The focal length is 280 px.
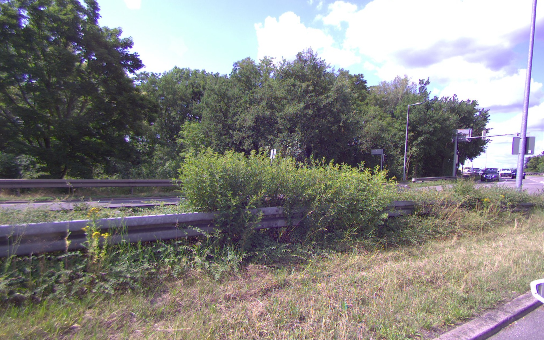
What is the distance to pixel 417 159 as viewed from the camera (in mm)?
38858

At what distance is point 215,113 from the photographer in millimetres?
26051

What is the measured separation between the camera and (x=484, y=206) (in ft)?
22.0

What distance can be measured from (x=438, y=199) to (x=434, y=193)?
0.17m

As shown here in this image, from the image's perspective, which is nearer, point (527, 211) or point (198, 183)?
point (198, 183)

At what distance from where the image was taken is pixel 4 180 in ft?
35.0

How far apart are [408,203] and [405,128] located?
3517 cm

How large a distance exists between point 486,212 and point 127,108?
16.7 metres

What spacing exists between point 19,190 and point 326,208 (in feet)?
49.0

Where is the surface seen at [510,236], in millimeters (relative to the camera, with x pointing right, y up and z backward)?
(4870, -1271, -5754)

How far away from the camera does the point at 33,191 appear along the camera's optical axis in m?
11.4

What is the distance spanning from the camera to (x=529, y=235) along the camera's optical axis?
6.00 meters

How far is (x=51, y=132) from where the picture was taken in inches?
529

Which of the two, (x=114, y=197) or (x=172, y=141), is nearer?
(x=114, y=197)

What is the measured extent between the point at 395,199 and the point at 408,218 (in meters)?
0.53

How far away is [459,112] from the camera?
40.5m

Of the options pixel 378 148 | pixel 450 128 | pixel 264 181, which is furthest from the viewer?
pixel 450 128

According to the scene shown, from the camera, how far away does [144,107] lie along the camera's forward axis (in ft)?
49.0

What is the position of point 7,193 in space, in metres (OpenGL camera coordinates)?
(-10.60, -0.83, -11.09)

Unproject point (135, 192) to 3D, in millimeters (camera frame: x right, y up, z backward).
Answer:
(-6480, -922, -12990)

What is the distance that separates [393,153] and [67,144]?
34.0 metres

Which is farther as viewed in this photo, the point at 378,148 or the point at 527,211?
the point at 378,148

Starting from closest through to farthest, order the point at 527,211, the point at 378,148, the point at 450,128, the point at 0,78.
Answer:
the point at 527,211, the point at 0,78, the point at 378,148, the point at 450,128
